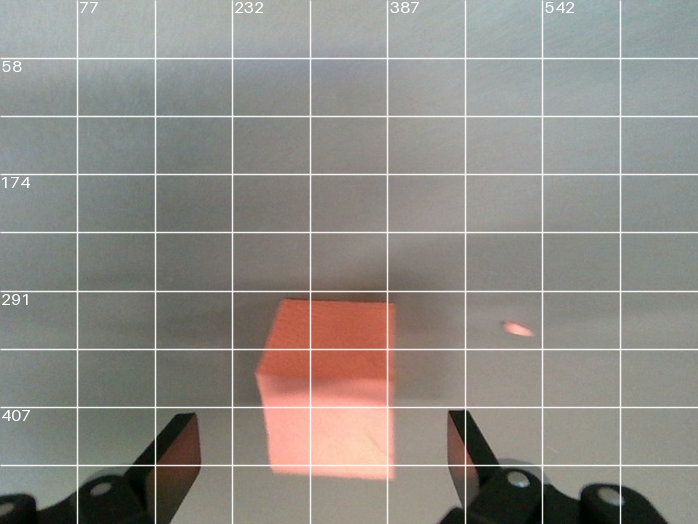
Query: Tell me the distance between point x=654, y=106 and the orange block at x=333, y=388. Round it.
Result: 18 cm
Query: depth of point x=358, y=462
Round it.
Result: 20 cm
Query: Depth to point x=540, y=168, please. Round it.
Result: 20 cm
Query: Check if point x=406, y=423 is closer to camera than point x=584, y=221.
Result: no
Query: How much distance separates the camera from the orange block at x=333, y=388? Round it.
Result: 18 cm
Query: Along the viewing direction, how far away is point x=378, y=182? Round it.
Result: 21 cm
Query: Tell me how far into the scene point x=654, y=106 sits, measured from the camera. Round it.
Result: 18 cm
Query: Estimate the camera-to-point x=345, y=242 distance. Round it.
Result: 22 cm
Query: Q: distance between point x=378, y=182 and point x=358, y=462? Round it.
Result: 13 cm
